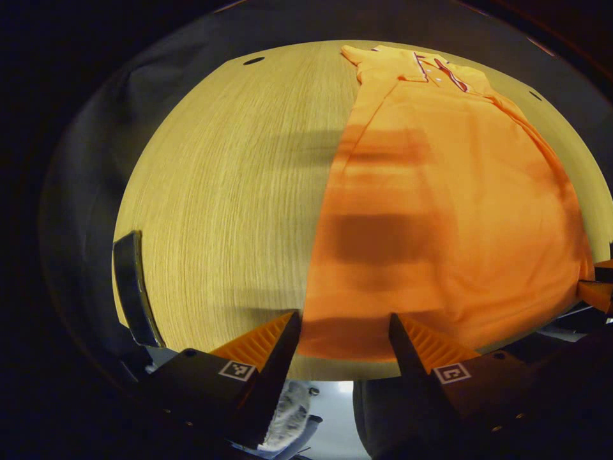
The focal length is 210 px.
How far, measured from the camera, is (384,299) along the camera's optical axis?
4.95 inches

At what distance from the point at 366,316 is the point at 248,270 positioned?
0.096 meters

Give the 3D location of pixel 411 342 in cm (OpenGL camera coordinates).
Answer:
(5.5, -7.2, -8.6)

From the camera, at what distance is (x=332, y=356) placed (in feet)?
0.397

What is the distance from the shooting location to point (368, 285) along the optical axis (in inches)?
5.14

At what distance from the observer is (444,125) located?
0.161 m

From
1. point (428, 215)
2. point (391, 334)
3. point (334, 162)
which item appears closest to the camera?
point (391, 334)

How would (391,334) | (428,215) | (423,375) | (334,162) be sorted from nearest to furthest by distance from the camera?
(423,375) < (391,334) < (428,215) < (334,162)

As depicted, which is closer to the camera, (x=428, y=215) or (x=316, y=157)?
(x=428, y=215)

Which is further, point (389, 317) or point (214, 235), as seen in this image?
point (214, 235)

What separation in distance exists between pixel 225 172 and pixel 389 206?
15.9 centimetres

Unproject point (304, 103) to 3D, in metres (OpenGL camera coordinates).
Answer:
(-0.011, 0.176, -0.208)

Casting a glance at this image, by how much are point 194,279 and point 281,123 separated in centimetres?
19.9

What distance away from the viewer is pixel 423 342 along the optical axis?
84mm

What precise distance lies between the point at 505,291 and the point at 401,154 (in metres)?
0.168

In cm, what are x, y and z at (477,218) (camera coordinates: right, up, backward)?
(14.0, 1.2, -12.6)

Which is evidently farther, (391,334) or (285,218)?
(285,218)

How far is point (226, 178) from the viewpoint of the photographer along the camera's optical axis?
186 millimetres

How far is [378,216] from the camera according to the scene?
0.476 feet

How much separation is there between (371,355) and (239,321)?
0.342 ft

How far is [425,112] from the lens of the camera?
17.1 cm

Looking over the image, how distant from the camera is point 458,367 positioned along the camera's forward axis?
0.050 meters

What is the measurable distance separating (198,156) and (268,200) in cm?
13.1
